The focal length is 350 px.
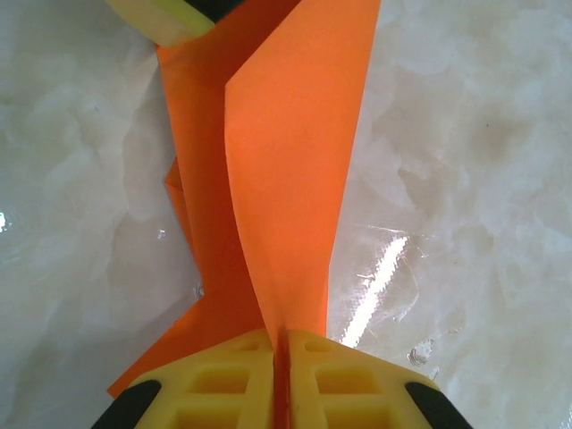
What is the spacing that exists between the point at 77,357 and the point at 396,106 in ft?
0.41

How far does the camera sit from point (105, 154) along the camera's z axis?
0.314 feet

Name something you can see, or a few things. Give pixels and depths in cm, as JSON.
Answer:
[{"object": "orange paper", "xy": [290, 171], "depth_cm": 10.9}]

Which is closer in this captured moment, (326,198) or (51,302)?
(51,302)

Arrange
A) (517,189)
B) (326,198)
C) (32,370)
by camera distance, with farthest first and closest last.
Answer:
(517,189) → (326,198) → (32,370)

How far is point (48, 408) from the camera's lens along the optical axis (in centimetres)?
8.6

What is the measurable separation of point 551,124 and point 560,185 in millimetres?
25

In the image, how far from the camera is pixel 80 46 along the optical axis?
0.10m

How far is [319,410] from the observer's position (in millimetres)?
56

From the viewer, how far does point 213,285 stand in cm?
9.9

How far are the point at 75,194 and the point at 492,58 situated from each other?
0.510 ft

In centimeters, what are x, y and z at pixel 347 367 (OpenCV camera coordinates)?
(1.4, 3.0, 7.1)

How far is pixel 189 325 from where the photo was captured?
0.10 meters

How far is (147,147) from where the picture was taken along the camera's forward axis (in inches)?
3.89

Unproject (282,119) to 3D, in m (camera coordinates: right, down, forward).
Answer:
(0.001, -0.031, 0.111)

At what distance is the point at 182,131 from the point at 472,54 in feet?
0.38

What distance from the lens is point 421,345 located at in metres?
0.12

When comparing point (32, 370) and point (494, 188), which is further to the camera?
point (494, 188)
